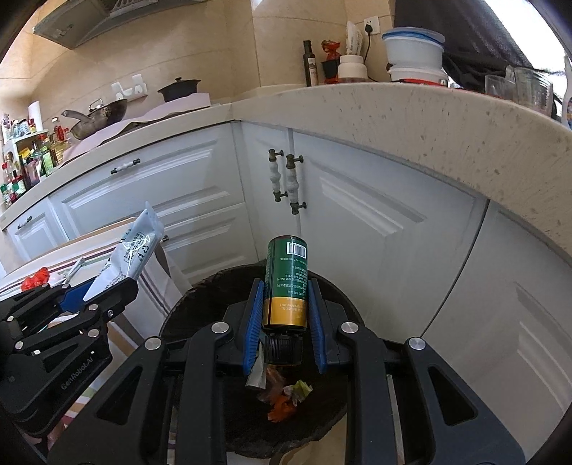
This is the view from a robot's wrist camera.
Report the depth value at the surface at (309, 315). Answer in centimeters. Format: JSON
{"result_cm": 9.6}

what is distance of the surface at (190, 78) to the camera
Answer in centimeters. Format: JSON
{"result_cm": 91.9}

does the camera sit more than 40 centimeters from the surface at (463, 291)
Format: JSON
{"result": false}

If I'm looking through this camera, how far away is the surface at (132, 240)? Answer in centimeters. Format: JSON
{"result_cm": 14.3}

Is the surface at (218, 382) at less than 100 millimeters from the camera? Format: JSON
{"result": true}

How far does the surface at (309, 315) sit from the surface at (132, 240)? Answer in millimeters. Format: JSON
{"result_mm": 142}

